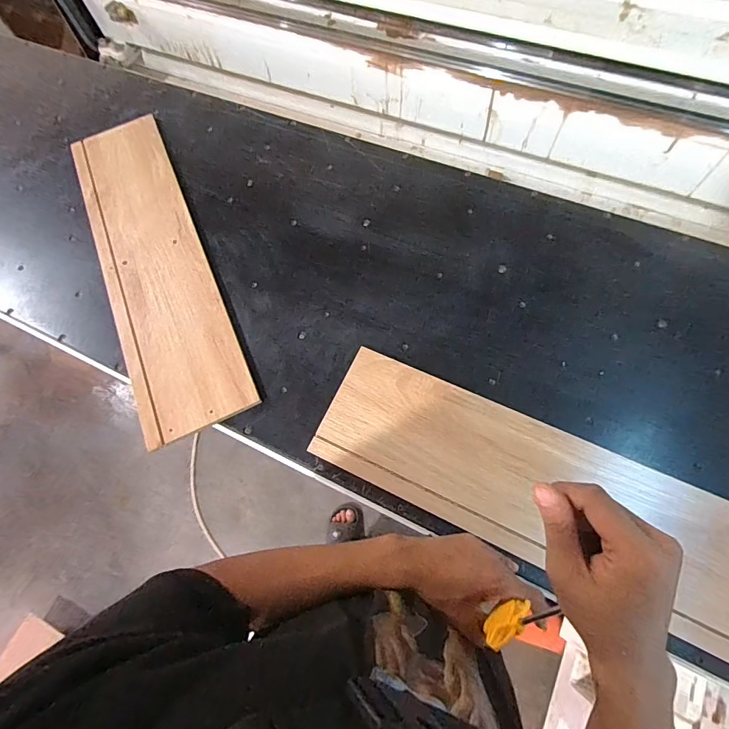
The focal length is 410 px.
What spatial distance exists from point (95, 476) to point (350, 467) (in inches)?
53.65

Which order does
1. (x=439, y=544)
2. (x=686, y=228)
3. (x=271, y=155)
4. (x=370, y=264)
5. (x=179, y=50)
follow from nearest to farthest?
(x=439, y=544), (x=370, y=264), (x=271, y=155), (x=686, y=228), (x=179, y=50)

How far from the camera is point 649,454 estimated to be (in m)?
0.570

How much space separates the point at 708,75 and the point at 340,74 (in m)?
0.768

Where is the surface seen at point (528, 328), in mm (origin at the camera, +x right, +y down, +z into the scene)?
(253, -57, 635)

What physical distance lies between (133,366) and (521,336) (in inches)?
23.71

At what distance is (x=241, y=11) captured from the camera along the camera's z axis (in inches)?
43.34

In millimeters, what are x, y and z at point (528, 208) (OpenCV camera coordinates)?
(285, -272, 711)

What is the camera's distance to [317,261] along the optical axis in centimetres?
71.0

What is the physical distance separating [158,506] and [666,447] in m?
1.446

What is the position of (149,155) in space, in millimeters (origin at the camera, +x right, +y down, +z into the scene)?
(-428, -419, 817)

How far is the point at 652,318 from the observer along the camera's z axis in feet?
2.038

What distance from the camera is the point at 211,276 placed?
0.700m

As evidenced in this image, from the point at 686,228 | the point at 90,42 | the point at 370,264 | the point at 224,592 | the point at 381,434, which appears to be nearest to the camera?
the point at 224,592

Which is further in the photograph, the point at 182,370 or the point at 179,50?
the point at 179,50

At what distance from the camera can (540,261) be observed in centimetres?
66.9

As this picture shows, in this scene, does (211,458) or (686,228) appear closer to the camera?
(686,228)

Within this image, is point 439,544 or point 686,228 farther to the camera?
point 686,228

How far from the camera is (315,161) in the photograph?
2.570 ft

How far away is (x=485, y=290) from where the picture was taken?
0.660 m

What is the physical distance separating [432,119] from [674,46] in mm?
499

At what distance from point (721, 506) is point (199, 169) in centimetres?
98.1

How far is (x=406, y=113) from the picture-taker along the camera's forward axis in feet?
3.411
